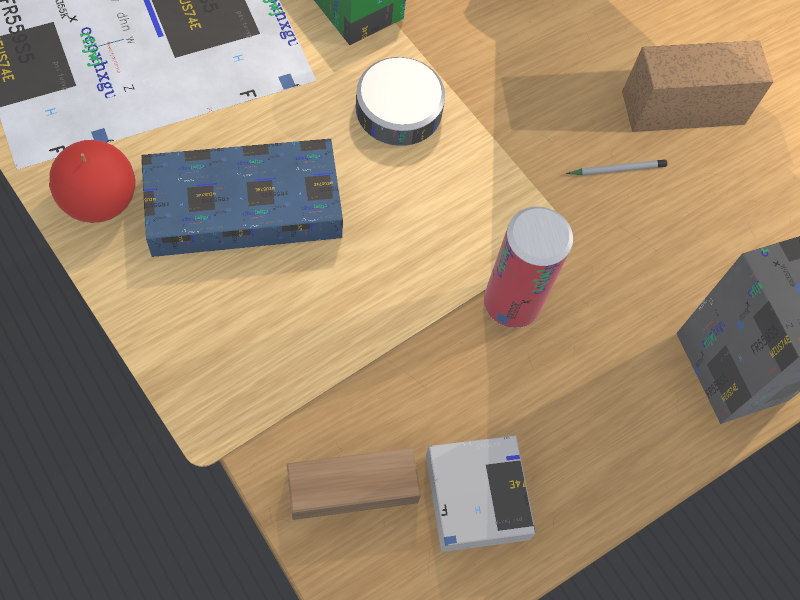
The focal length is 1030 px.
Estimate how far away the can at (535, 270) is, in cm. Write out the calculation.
True size ≈ 5.0 cm
Edges: (498, 256), (555, 279)
Size in the image = √((555 − 498)² + (279 − 256)²) = 61 px
Depth = focal length × true size / size in the image = 1030 × 5.0 / 61 = 84.4 cm
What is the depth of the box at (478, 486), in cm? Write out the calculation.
True size ≈ 8.4 cm
Edges: (472, 441), (488, 545)
Size in the image = √((488 − 472)² + (545 − 441)²) = 105 px
Depth = focal length × true size / size in the image = 1030 × 8.4 / 105 = 82.4 cm
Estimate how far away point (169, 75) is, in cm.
100.6
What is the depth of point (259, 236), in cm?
91.8
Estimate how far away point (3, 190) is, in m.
1.84
